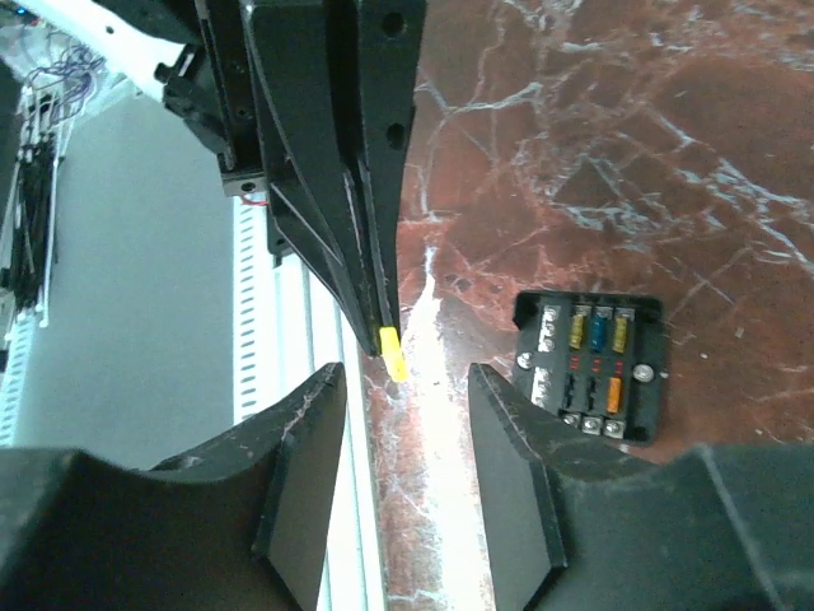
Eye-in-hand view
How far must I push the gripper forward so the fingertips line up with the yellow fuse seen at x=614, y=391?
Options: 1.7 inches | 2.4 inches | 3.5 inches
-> 2.4 inches
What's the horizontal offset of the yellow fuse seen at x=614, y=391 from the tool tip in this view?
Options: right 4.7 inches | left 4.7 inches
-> right 4.7 inches
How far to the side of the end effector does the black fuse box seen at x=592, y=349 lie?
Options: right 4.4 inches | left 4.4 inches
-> right 4.4 inches
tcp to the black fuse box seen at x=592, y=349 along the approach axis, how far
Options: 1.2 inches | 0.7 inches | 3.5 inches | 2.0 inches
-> 3.5 inches
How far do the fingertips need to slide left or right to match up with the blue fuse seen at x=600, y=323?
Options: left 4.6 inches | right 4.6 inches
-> right 4.6 inches
